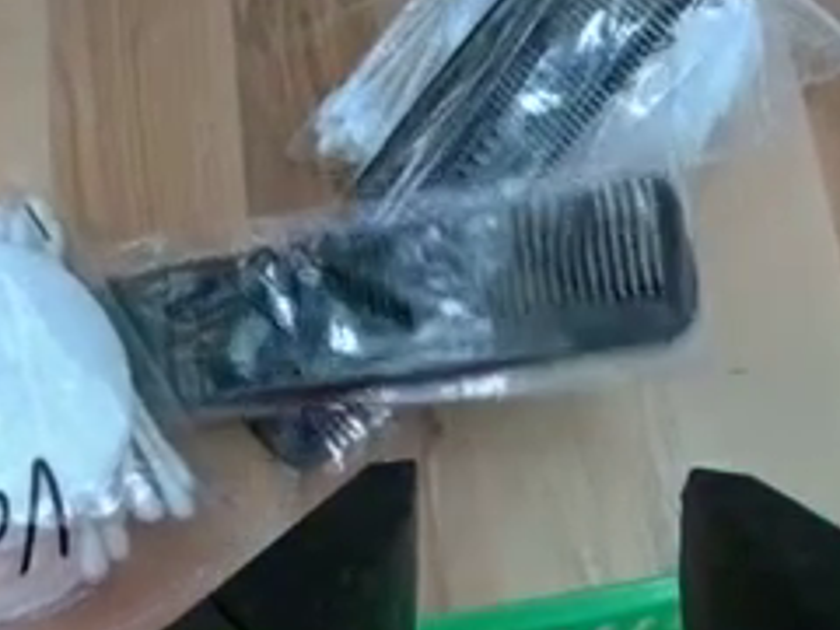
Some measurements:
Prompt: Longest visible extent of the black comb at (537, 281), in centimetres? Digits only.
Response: 11.5

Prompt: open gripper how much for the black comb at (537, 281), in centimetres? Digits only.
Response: 3.4

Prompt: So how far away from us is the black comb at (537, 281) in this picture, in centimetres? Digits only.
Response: 21.1

